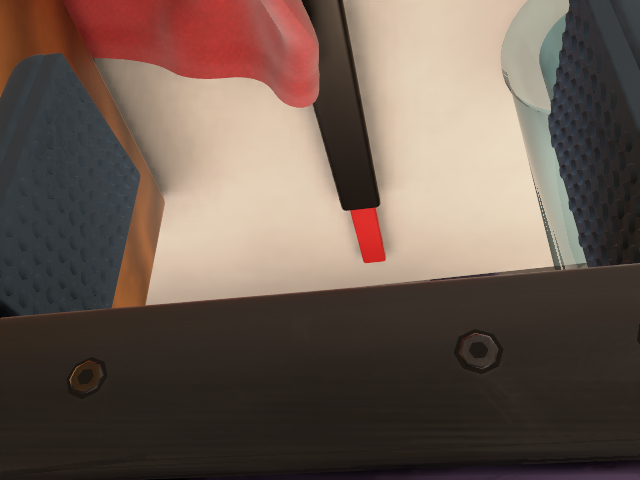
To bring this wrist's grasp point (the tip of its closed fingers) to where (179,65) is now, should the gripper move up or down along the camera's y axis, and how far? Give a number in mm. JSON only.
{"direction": "up", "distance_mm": 47}

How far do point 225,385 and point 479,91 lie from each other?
0.899 feet

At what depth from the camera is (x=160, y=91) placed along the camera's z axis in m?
0.309

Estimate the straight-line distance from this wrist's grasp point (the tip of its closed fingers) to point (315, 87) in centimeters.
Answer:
13.7

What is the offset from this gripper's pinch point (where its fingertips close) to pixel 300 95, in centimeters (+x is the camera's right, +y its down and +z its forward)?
(-0.8, -3.0, 13.2)

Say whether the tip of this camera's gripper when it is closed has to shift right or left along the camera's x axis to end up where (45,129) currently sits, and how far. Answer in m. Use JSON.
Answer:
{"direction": "left", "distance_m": 0.050}

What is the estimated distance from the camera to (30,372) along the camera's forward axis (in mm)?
71

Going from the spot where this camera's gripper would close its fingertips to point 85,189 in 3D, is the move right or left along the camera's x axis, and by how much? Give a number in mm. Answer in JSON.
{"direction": "left", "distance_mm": 47}

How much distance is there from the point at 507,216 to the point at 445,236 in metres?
0.043

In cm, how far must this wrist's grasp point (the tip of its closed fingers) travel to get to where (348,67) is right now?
15.6

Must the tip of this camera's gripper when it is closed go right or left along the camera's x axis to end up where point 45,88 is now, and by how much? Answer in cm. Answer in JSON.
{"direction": "left", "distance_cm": 5.1}

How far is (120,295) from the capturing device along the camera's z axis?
0.987 feet

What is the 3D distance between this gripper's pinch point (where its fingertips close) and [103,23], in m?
0.184

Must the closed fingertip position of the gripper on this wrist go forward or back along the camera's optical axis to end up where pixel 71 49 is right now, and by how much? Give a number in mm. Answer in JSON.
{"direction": "forward", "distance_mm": 133}

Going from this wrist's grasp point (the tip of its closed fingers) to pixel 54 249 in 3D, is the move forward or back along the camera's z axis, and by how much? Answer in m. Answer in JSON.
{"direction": "back", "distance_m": 0.017}

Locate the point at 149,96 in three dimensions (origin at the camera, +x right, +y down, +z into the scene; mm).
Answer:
(-87, -73, 312)

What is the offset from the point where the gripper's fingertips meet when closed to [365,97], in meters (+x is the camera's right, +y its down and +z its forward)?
(0.023, -0.041, 0.184)

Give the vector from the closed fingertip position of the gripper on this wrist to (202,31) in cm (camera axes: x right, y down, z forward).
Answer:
(-4.9, -5.6, 12.9)

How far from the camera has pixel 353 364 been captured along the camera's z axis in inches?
2.54
